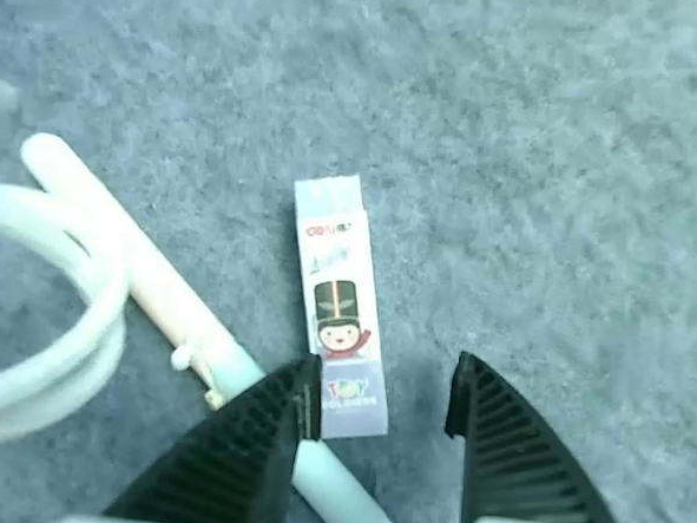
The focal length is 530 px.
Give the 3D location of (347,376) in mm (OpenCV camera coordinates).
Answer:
(0, 29, 135)

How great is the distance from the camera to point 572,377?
0.144 meters

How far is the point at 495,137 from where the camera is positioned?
14.8 centimetres

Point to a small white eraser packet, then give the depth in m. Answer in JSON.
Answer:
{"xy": [340, 305], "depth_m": 0.135}

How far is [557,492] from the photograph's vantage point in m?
0.083

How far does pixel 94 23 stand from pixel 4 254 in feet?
0.237

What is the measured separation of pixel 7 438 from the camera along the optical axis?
152 mm

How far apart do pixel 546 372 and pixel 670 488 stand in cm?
4.5

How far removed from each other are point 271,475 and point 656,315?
0.364 feet

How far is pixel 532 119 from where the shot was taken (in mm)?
148

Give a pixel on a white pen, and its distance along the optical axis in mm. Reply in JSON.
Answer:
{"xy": [157, 305], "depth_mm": 141}

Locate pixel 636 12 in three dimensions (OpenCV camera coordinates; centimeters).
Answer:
(8.0, -6.9, 14.7)

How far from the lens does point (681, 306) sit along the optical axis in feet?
0.468

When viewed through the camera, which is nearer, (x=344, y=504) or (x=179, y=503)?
(x=179, y=503)

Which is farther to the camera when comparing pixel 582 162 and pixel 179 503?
pixel 582 162

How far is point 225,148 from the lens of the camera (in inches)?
6.05

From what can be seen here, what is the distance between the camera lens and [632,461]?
14.2cm

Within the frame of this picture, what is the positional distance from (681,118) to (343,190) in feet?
0.313
